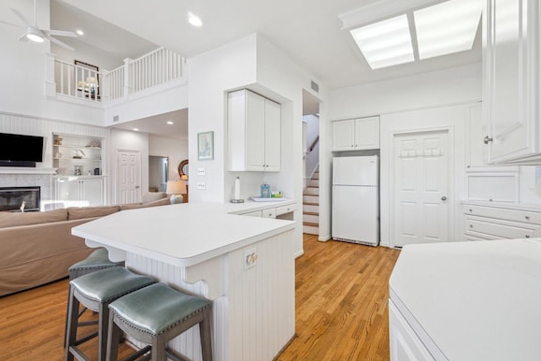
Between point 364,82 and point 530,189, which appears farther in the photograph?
point 364,82

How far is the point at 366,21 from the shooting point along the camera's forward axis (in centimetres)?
241

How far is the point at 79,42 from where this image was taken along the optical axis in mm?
7329

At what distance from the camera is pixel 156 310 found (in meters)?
1.19

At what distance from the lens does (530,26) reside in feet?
1.98

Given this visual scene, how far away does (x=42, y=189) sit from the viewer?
18.7ft

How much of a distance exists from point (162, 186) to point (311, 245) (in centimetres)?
646

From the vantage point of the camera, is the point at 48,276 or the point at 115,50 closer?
the point at 48,276

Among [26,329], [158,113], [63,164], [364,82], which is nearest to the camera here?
[26,329]

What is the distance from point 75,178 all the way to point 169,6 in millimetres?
5742

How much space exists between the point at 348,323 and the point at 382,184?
274 centimetres

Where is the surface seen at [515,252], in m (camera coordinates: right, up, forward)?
(1.14, -0.34, 1.10)

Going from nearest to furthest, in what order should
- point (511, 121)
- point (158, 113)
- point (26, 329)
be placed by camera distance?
point (511, 121) < point (26, 329) < point (158, 113)

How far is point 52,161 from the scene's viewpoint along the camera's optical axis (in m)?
5.97

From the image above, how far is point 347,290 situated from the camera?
2623 mm

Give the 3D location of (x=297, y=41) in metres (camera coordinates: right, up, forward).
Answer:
(0.35, 1.75, 3.02)

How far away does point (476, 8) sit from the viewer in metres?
2.21

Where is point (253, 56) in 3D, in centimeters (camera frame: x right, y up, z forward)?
(-19, 146, 284)

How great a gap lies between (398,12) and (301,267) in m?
3.04

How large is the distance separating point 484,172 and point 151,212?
14.1ft

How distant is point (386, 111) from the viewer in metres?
4.08

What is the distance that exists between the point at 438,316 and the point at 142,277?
159cm

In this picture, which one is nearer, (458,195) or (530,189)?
(530,189)
